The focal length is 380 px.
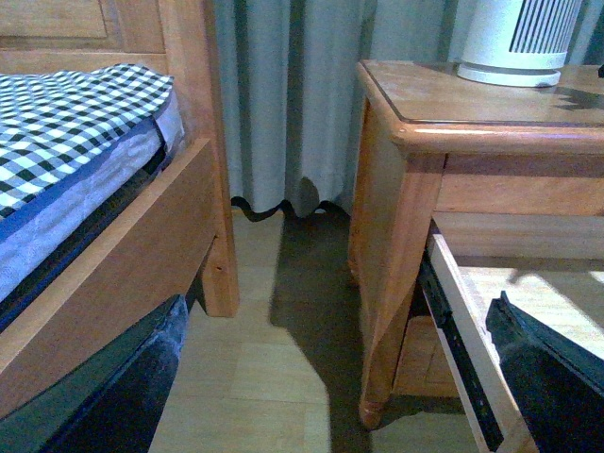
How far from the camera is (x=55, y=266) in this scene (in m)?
0.30

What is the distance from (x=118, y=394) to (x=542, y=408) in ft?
0.29

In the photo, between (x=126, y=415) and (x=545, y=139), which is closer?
(x=126, y=415)

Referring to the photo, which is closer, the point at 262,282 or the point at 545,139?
the point at 545,139

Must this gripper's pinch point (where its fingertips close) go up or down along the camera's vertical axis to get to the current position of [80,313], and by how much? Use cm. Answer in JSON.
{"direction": "down", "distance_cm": 4.0}

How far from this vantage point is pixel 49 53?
0.53 m

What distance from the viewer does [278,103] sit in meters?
0.96

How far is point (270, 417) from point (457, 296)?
419 millimetres

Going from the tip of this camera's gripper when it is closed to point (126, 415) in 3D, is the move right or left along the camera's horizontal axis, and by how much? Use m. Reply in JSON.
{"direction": "left", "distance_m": 0.044}

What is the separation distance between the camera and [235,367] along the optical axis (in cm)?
68.7

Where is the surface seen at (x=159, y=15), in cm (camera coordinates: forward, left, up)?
(49.4, 18.8, 28.7)

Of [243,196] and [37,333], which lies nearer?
[37,333]

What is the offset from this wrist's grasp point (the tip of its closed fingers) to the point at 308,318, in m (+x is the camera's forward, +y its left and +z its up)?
(0.699, -0.005, -0.162)

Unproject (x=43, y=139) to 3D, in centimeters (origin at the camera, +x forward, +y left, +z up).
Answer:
(30.2, 20.9, 7.5)

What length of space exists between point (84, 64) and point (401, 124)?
1.534ft

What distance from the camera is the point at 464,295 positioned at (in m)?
0.31

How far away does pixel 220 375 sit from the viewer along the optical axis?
67.2 centimetres

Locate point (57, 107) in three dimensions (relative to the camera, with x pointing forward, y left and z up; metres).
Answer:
(0.367, 0.240, 0.123)

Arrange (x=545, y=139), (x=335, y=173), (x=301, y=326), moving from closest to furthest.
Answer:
(x=545, y=139) → (x=301, y=326) → (x=335, y=173)

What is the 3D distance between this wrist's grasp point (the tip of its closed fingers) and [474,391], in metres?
0.24

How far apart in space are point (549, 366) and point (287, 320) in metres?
0.73

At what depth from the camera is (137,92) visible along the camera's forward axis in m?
0.45

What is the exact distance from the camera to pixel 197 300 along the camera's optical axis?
84.1 cm

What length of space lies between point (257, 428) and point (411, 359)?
27.1 cm

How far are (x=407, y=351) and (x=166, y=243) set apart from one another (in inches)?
13.28

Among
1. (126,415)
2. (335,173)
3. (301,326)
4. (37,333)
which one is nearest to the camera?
(126,415)

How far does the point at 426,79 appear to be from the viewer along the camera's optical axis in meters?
0.52
